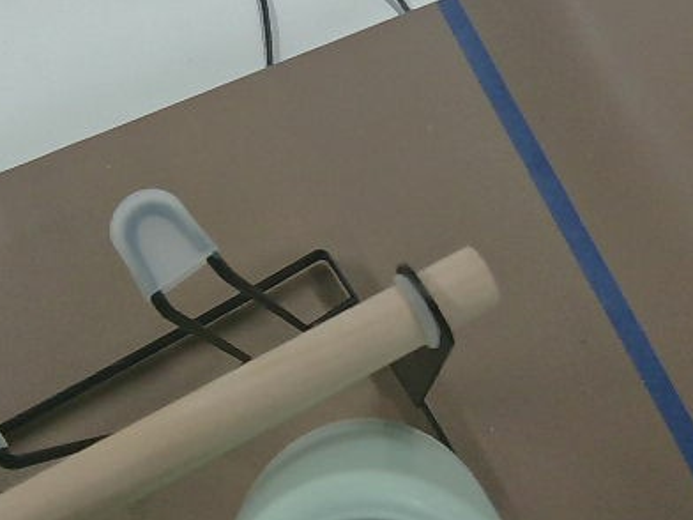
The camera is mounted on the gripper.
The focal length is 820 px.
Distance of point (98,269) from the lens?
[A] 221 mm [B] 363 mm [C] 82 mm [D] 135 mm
B
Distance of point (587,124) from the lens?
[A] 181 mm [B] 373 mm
B
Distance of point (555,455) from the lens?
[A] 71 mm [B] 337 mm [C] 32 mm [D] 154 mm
B
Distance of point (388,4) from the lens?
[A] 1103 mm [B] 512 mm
B
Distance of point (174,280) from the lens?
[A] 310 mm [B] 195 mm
B
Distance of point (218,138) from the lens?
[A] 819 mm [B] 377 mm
B
